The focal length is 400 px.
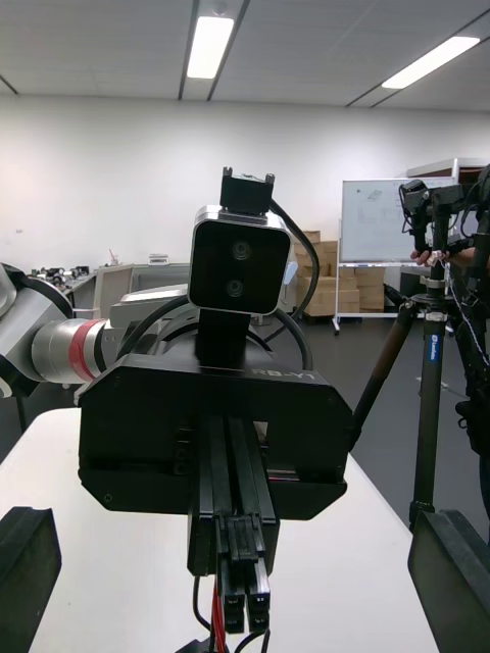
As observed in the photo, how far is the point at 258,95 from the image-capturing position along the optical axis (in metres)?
4.807

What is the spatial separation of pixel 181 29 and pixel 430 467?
12.862 feet

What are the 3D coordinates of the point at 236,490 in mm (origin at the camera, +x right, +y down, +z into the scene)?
(-1, 52, 128)

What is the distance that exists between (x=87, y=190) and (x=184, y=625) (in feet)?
16.558

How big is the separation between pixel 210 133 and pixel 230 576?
5429 millimetres

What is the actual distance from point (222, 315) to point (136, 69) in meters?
4.814

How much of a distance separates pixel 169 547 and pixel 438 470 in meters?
1.908

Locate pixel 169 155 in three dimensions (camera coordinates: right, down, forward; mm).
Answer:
(-846, -2100, 4873)

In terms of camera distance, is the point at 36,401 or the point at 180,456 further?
the point at 36,401

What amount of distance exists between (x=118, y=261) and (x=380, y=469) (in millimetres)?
3873

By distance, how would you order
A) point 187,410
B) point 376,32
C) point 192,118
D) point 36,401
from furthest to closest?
point 192,118 > point 376,32 > point 36,401 > point 187,410

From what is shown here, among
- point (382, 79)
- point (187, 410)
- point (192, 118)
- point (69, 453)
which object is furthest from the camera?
point (192, 118)

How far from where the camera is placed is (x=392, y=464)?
2.177 m

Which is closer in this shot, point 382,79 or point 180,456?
point 180,456

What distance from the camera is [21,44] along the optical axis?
3570 mm

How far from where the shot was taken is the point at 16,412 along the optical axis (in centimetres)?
287.6

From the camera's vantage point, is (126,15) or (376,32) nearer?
(126,15)

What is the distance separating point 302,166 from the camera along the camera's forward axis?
5111 mm

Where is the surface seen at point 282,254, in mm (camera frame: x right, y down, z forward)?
(18, -31, 171)

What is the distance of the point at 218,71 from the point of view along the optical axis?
411.1 centimetres

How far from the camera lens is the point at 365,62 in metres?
4.095

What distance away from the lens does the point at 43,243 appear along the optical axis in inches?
187.24

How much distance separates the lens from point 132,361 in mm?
168
